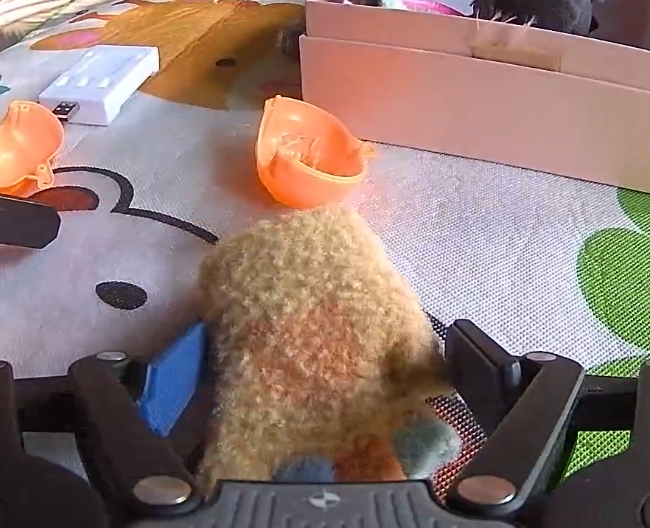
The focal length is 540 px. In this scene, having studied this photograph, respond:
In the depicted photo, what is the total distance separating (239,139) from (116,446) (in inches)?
8.58

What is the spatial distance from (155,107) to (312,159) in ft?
0.413

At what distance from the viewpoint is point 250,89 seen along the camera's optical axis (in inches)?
12.19

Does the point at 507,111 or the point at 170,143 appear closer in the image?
the point at 507,111

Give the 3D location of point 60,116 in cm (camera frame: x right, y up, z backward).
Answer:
(-14.7, 7.9, -27.3)

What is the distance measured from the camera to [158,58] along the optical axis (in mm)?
328

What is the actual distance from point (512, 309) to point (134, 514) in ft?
0.494

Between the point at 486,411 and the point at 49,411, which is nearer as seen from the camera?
the point at 49,411

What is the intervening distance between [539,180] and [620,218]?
0.138 feet

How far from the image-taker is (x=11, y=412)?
70 millimetres

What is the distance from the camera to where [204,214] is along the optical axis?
22.1cm

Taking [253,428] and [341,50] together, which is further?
[341,50]

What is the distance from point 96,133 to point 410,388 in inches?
8.88

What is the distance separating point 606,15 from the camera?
0.333 m

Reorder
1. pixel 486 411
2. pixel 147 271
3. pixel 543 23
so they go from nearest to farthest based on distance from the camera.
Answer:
pixel 486 411 < pixel 147 271 < pixel 543 23

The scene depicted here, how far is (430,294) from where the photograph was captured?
7.35 inches

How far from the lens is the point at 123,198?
0.231 m

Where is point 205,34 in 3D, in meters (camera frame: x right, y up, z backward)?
(-0.093, 0.174, -0.389)

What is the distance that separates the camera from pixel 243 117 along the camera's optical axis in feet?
0.926

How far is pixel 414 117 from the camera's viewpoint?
24.3cm

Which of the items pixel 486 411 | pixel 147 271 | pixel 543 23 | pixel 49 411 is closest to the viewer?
pixel 49 411

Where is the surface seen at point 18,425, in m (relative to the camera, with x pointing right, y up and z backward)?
(-0.044, -0.025, -0.069)

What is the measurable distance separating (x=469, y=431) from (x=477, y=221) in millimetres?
104
